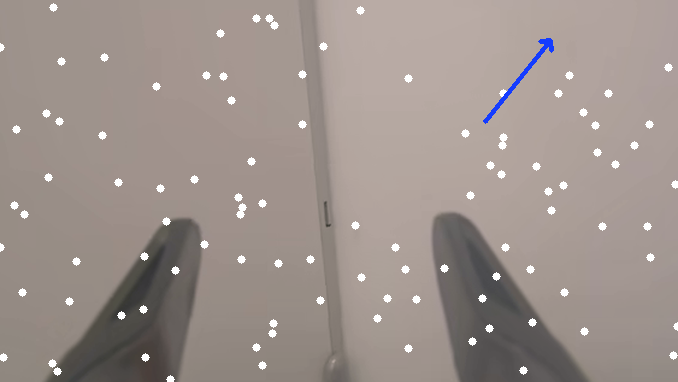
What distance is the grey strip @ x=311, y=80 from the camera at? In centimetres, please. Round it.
76 centimeters
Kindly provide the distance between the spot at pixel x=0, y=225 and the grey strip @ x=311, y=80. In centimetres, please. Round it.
42 centimeters
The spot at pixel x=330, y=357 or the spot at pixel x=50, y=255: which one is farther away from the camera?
the spot at pixel x=330, y=357
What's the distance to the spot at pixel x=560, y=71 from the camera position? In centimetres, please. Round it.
62 centimeters
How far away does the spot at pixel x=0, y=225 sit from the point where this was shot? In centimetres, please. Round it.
46 centimeters
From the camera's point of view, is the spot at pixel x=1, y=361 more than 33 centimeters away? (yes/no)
yes
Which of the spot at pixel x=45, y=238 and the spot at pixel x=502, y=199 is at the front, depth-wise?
the spot at pixel x=45, y=238
